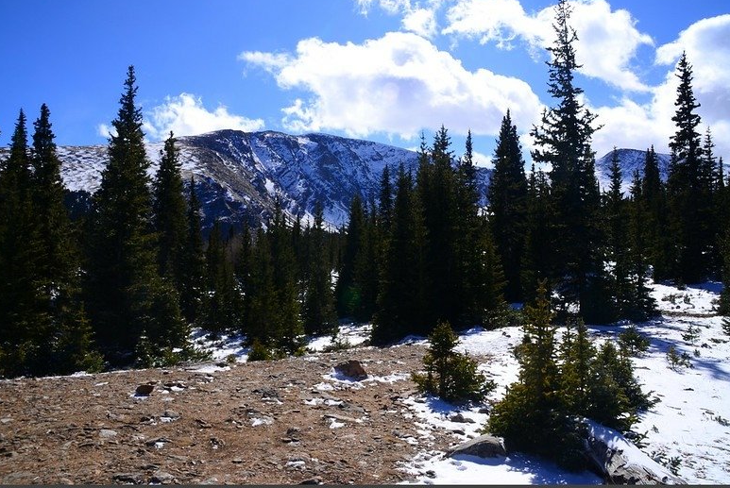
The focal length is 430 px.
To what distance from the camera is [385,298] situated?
23599 millimetres

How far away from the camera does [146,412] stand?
7.78 meters

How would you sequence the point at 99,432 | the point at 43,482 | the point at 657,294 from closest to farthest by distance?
the point at 43,482, the point at 99,432, the point at 657,294

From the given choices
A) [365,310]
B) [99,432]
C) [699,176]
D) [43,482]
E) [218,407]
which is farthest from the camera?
[365,310]

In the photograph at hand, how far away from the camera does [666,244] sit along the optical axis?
28.0 meters

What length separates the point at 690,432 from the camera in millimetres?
7567

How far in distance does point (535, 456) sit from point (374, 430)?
2670mm

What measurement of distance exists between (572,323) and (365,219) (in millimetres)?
42144

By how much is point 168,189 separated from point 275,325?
14.3 m

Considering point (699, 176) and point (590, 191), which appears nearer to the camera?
point (590, 191)

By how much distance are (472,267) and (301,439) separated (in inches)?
693

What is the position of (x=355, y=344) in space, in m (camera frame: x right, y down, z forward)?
(-0.52, 5.66, 24.19)

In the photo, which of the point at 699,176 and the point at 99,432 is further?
the point at 699,176

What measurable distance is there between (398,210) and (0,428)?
20887 mm

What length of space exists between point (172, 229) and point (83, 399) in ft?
86.8

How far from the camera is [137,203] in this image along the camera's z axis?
21755 millimetres

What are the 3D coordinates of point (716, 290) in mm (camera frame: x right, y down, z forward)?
(19853, 2609, 24213)

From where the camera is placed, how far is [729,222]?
21.1 m

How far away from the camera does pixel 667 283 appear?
92.3 ft

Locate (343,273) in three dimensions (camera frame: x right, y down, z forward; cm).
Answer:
(-285, 386, 5701)

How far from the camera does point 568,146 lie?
2062cm

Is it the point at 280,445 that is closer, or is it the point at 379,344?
the point at 280,445

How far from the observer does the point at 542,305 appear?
713 centimetres
